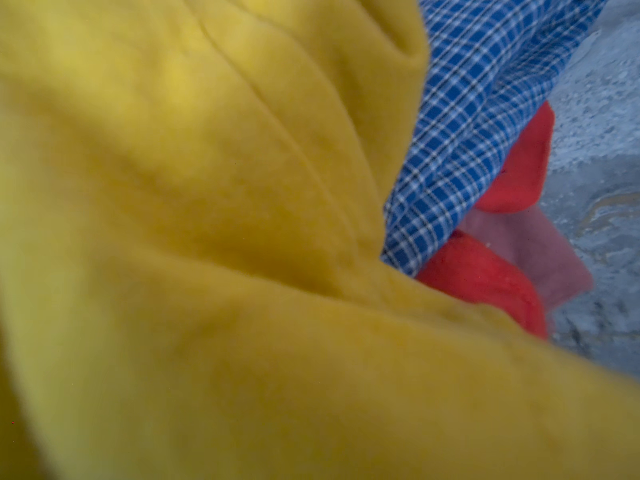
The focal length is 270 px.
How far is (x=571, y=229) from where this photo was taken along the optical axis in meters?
0.128

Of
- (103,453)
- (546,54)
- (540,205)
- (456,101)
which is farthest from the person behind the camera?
(540,205)

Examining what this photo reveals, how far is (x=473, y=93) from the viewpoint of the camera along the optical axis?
8.9 centimetres

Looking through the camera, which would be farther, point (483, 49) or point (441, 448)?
point (483, 49)

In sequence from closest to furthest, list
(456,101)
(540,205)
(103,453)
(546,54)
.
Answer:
1. (103,453)
2. (456,101)
3. (546,54)
4. (540,205)

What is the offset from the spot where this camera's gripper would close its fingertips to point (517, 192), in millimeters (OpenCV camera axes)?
(84, -65, 13)

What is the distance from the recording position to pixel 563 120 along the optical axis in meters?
0.136

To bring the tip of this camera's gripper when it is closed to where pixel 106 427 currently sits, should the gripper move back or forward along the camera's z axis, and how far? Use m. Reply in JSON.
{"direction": "back", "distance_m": 0.051}

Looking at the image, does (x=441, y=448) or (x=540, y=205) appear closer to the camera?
(x=441, y=448)

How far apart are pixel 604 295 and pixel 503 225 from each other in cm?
4.2

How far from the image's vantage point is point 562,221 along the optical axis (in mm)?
129

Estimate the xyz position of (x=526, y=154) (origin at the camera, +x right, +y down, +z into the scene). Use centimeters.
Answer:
(8.0, -3.2, 11.6)

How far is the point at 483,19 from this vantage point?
0.301ft

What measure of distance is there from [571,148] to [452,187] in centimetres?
8.7

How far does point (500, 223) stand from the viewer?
0.125 meters

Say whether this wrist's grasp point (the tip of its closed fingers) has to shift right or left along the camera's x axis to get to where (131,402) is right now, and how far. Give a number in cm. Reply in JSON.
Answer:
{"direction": "left", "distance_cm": 2.1}

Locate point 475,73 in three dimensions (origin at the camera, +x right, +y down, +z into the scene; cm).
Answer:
(4.8, -4.9, 8.9)

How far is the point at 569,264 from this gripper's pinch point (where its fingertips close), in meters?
0.122

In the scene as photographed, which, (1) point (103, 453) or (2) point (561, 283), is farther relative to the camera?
(2) point (561, 283)

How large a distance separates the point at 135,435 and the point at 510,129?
130mm

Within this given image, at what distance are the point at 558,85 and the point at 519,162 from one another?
60mm

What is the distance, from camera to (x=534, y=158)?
118 millimetres

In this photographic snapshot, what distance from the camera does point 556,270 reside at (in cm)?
12.2

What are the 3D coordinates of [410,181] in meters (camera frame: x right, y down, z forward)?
(0.025, -0.016, 0.080)

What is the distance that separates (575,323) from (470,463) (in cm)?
10.2

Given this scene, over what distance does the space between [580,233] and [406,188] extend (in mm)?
96

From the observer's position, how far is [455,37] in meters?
0.092
